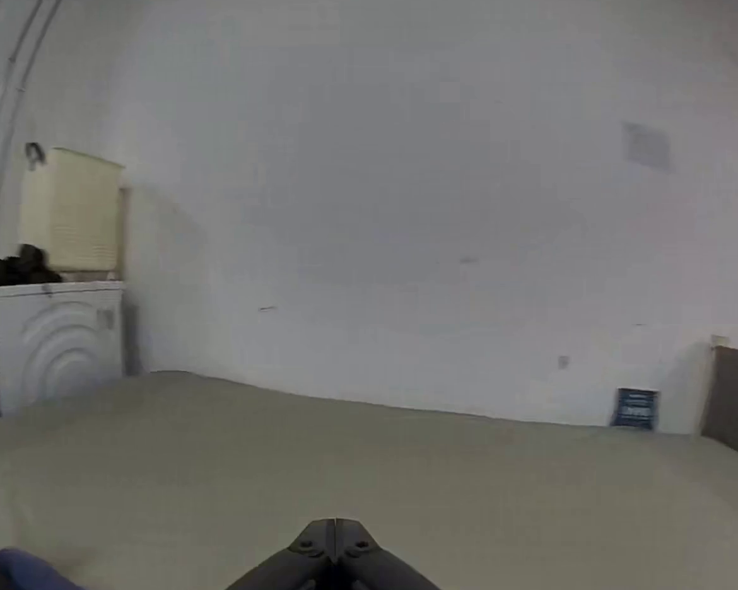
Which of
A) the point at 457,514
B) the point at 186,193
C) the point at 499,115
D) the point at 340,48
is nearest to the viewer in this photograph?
the point at 457,514

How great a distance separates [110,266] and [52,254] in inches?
10.66

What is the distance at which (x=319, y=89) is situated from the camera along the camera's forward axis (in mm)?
1186

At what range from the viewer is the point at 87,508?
1.171ft

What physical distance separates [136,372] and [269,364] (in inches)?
27.58

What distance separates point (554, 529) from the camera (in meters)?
0.40

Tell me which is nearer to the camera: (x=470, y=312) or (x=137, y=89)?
(x=470, y=312)

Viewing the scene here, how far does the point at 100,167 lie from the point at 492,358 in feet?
5.12

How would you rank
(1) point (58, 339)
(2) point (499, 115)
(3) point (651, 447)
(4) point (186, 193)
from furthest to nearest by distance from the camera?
(4) point (186, 193) > (2) point (499, 115) > (1) point (58, 339) > (3) point (651, 447)

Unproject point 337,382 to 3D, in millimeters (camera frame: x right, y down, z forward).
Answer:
(-103, 290, 1159)

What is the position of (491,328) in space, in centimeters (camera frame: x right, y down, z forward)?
(37.5, 9.2, 106.1)

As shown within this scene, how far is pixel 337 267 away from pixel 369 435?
0.57 m

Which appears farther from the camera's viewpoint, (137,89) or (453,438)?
(137,89)

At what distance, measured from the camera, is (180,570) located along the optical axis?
0.937 ft

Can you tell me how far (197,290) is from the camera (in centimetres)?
128.4

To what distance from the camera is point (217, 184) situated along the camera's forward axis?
1.27m

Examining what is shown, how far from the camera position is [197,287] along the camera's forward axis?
1.28 meters

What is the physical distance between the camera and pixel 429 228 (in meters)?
1.11

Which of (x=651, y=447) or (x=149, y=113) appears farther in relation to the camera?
(x=149, y=113)

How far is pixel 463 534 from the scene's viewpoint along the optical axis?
1.319 feet

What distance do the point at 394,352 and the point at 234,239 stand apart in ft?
2.30

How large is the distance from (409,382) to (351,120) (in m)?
0.90

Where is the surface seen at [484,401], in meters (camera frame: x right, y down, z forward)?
(0.368, 0.322, 1.058)
